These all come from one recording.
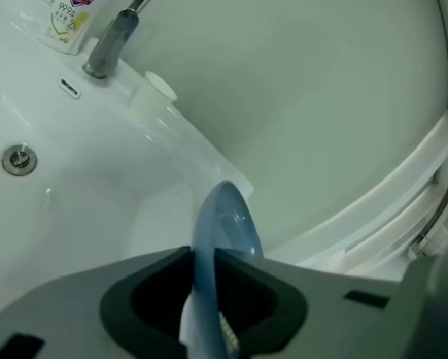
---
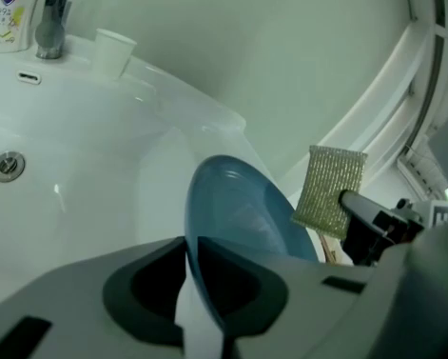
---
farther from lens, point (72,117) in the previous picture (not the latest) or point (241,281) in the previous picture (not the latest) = Point (72,117) in the previous picture (not the latest)
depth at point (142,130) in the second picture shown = 22.9 cm
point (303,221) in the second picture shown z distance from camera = 21.1 cm
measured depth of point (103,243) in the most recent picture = 15.5 cm
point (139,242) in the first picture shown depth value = 24.0 cm
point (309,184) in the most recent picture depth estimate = 21.1 cm
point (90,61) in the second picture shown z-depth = 14.1 cm
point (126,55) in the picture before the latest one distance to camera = 32.0 cm
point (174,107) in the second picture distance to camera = 29.1 cm
